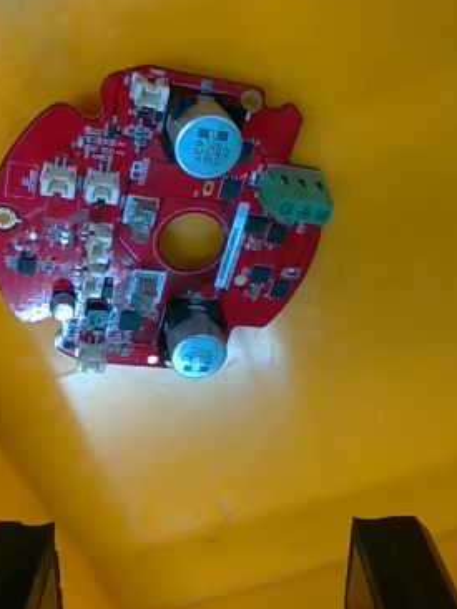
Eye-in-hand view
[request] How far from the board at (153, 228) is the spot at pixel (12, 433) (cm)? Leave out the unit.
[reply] 10.2
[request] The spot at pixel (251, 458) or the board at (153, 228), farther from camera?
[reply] spot at pixel (251, 458)
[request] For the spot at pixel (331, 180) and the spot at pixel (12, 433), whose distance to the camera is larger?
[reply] spot at pixel (12, 433)
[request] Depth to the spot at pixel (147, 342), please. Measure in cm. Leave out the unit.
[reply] 19.5
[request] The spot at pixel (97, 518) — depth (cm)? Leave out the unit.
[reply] 25.6
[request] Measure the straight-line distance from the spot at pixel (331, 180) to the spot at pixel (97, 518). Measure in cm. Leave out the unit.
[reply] 16.0
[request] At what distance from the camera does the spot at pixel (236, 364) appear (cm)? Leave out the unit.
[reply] 21.5
